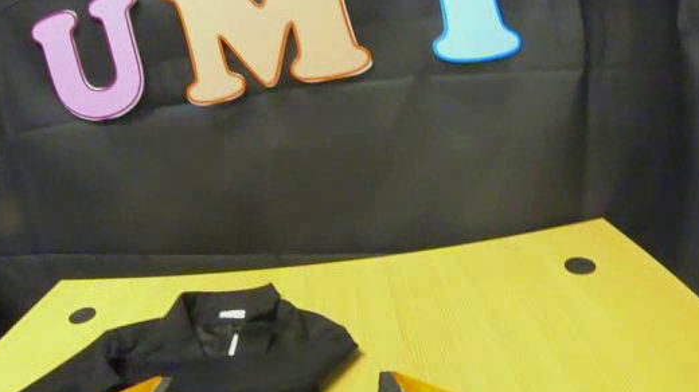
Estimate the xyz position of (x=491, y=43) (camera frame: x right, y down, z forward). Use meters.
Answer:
(0.265, -0.308, 0.730)

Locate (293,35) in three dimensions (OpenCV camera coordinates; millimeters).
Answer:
(-88, -330, 748)

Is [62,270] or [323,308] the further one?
[62,270]

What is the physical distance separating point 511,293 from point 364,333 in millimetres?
219

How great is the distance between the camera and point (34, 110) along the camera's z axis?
792 mm

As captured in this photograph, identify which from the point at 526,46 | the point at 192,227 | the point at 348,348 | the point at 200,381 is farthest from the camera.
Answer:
the point at 192,227

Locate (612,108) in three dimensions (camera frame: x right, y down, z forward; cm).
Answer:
(52.1, -19.7, 74.1)

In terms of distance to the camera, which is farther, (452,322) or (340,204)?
(340,204)

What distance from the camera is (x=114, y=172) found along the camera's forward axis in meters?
0.829

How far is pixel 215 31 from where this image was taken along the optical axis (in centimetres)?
74.6

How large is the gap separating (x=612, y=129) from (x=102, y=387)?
3.139ft

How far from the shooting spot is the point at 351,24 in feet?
2.427

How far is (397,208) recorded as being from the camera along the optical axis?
0.827m

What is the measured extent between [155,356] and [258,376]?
15.6cm

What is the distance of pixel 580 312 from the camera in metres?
0.514

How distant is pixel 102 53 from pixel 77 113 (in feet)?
0.523

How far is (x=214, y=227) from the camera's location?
0.857m

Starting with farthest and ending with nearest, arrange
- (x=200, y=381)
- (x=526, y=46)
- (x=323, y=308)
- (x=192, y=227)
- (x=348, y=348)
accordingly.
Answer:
(x=192, y=227), (x=526, y=46), (x=323, y=308), (x=348, y=348), (x=200, y=381)

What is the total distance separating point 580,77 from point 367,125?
1.399 ft

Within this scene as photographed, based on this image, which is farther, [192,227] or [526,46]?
[192,227]

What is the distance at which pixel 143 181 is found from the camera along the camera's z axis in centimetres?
83.5

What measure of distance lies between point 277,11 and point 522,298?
66.6cm

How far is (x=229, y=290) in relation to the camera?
26.65 inches
